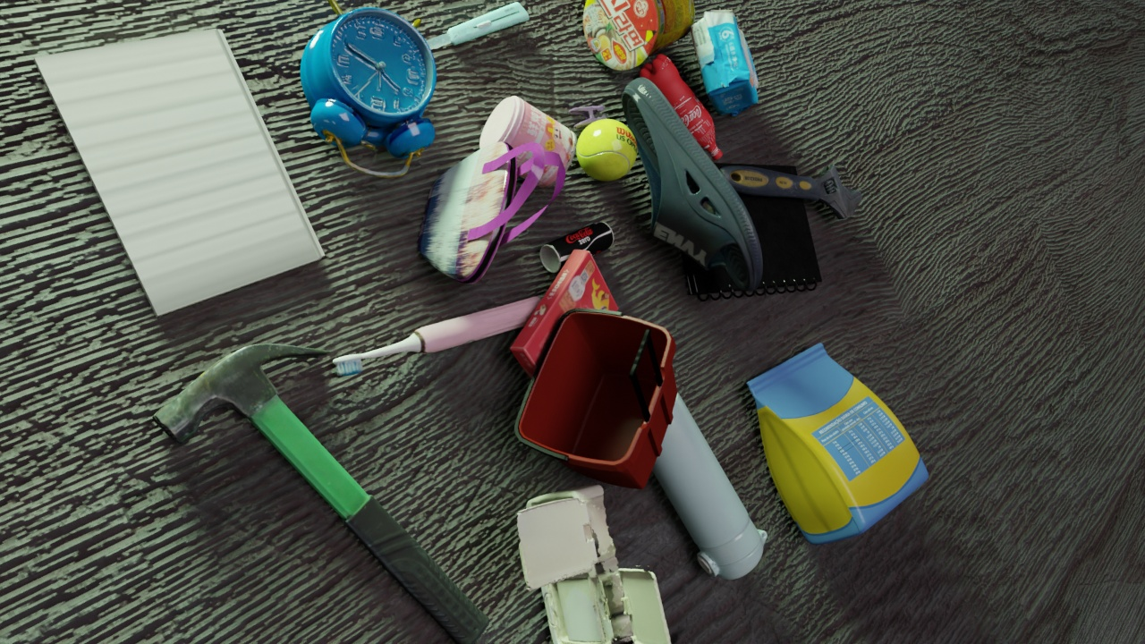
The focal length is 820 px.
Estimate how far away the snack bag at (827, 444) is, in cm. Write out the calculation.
Edges: (782, 362), (871, 526)
Real span across the view ~ 22.4 cm
Span in the image = sqrt((871 - 782)**2 + (526 - 362)**2) = 187 px
Depth = focal length * real span / span in the image = 820 * 22.4 / 187 = 98.2 cm
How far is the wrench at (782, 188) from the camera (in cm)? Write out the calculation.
Edges: (721, 167), (859, 200)
Real span across the view ~ 18.3 cm
Span in the image = sqrt((859 - 721)**2 + (200 - 167)**2) = 142 px
Depth = focal length * real span / span in the image = 820 * 18.3 / 142 = 105.7 cm
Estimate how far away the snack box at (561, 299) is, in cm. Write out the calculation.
Edges: (510, 350), (604, 279)
Real span across the view ~ 11.7 cm
Span in the image = sqrt((604 - 510)**2 + (350 - 279)**2) = 118 px
Depth = focal length * real span / span in the image = 820 * 11.7 / 118 = 81.3 cm
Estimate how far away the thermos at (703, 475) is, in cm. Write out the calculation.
Edges: (664, 434), (750, 572)
Real span across the view ~ 17.1 cm
Span in the image = sqrt((750 - 664)**2 + (572 - 434)**2) = 163 px
Depth = focal length * real span / span in the image = 820 * 17.1 / 163 = 86.0 cm
